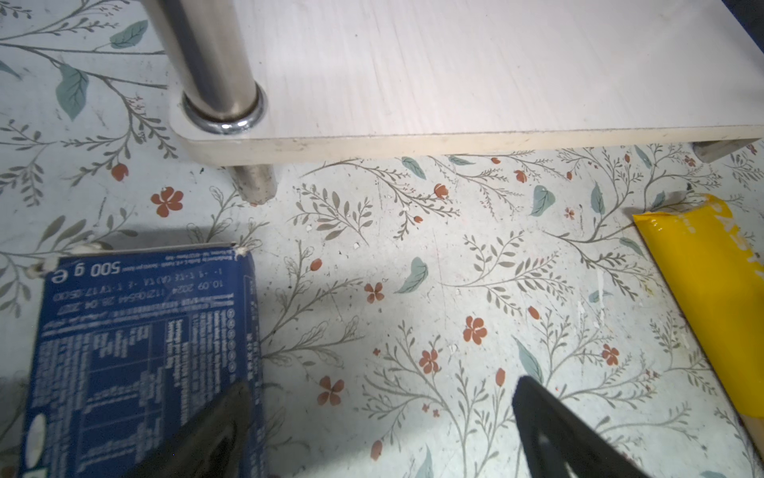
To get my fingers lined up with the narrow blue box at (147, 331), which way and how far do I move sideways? I need to move sideways to line up with the narrow blue box at (147, 331), and the move is 0.091 metres to the left.
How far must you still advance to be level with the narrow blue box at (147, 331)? The axial distance from the jaws to the narrow blue box at (147, 331) is 0.015 metres.
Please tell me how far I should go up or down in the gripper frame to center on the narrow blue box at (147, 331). In the wrist view, the vertical jog that puts the tool tip in line with the narrow blue box at (147, 331) is 0.012 metres up.
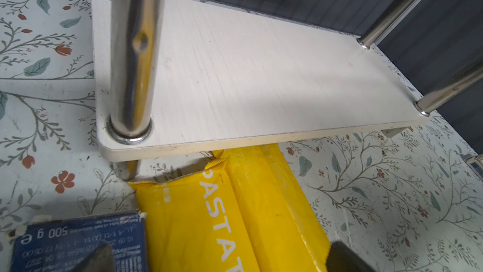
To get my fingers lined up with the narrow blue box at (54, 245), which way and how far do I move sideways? I need to move sideways to line up with the narrow blue box at (54, 245), and the move is 0.097 metres to the left.
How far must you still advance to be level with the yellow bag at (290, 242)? The axial distance from the jaws to the yellow bag at (290, 242) is 0.067 metres.
